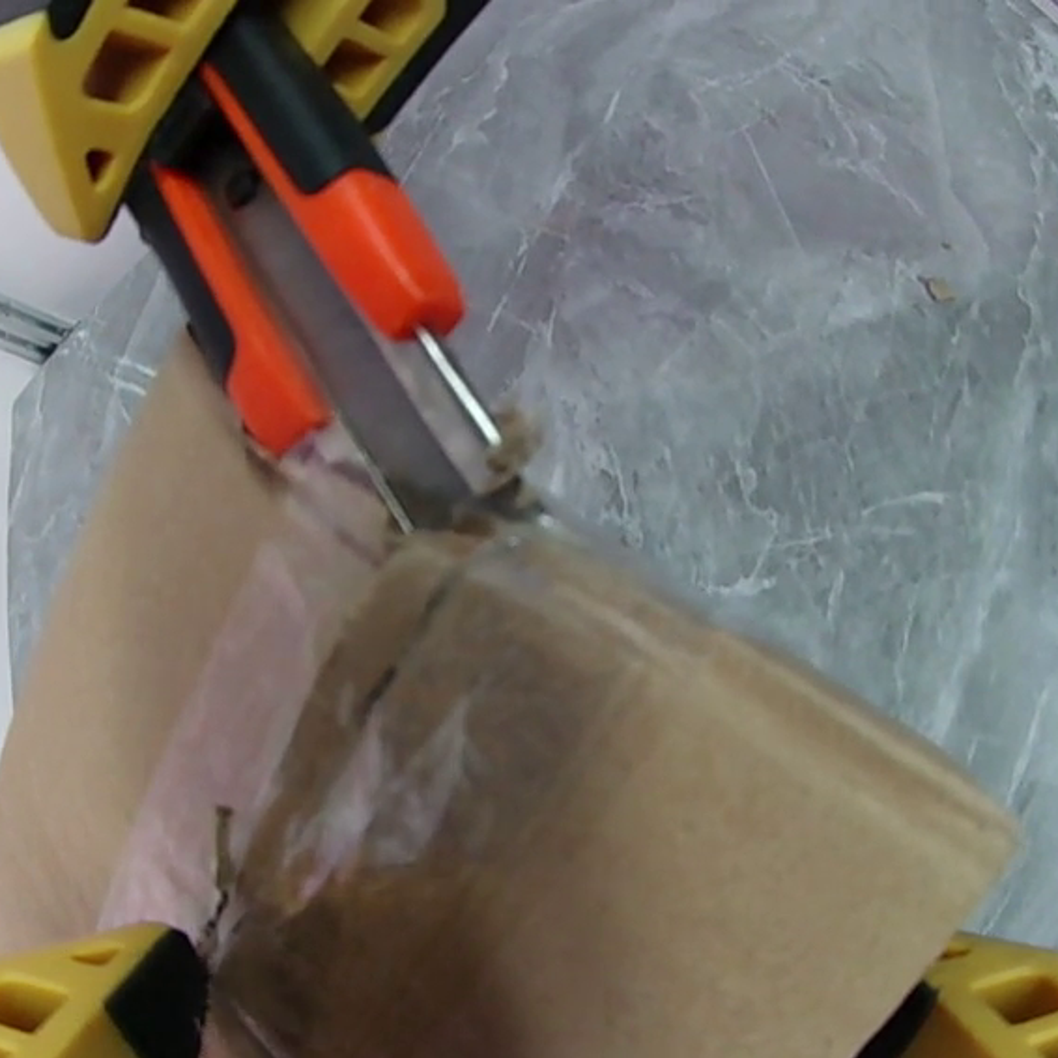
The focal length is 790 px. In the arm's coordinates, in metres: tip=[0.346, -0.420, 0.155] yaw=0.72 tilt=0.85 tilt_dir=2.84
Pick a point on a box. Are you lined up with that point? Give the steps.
Box: at (636, 842)
Going straight down, the gripper lands at: (545, 971)
Gap right in the picture ~ 0.021 m
Gap up in the picture ~ 0.020 m
Picture right, in the arm's axes = (cos(yaw), sin(yaw)) = (cos(0.72), sin(0.72)) = (0.752, 0.659)
Picture up, in the arm's axes = (-sin(yaw), cos(yaw)) = (-0.659, 0.752)
Move = gap right * picture right + gap up * picture up = 0.021 * (0.752, 0.659) + 0.020 * (-0.659, 0.752) = (0.003, 0.029) m
New position = tip + move = (0.346, -0.420) + (0.003, 0.029) = (0.349, -0.391) m
Distance to move = sqrt(0.003**2 + 0.029**2) = 0.029 m
Lined up (within 0.02 m)? 0.029 >= 0.02, so no
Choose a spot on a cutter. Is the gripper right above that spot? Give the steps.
Cutter: at (339, 245)
Going straight down, the gripper lands at: (545, 971)
Gap right in the picture ~ -0.005 m
Gap up in the picture ~ 0.081 m
Picture right, in the arm's axes = (cos(yaw), sin(yaw)) = (cos(0.72), sin(0.72)) = (0.752, 0.659)
Picture up, in the arm's axes = (-sin(yaw), cos(yaw)) = (-0.659, 0.752)
Move = gap right * picture right + gap up * picture up = -0.005 * (0.752, 0.659) + 0.081 * (-0.659, 0.752) = (-0.057, 0.058) m
New position = tip + move = (0.346, -0.420) + (-0.057, 0.058) = (0.289, -0.362) m
Distance to move = sqrt((-0.057)**2 + 0.058**2) = 0.081 m
Lined up (within 0.02 m)? 0.081 >= 0.02, so no
